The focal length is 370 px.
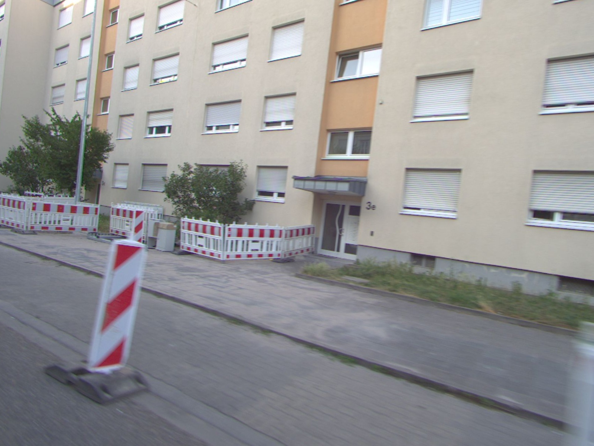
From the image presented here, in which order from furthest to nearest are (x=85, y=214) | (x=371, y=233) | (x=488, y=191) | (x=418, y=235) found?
(x=85, y=214), (x=371, y=233), (x=418, y=235), (x=488, y=191)

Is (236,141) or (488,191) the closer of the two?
(488,191)

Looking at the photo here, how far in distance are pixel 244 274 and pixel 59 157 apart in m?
12.9

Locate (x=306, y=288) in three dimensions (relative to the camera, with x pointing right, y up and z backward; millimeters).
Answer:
(211, -1403, -8073)

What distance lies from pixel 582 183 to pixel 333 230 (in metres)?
8.38

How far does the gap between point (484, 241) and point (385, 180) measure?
349 centimetres

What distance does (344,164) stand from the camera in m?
13.0

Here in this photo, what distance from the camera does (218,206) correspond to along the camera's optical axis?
14.1 meters

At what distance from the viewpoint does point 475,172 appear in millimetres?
10009

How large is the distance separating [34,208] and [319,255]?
9554 millimetres

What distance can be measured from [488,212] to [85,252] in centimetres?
1085

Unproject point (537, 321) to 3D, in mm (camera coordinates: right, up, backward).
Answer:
(4452, -1748, -6480)

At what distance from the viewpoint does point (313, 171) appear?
44.3 feet

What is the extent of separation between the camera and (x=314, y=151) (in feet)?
44.4

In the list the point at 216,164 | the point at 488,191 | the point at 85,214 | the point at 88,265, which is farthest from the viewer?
the point at 216,164

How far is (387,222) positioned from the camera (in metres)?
11.6

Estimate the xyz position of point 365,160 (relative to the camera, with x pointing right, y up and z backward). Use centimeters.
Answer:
(234, 207, -1253)

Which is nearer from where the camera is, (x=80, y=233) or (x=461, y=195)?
(x=461, y=195)

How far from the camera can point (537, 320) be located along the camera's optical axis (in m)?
6.55

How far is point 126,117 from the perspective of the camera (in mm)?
22344

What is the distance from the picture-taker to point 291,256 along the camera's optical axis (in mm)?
12290

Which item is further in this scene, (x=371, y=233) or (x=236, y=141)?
(x=236, y=141)

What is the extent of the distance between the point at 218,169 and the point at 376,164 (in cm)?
632
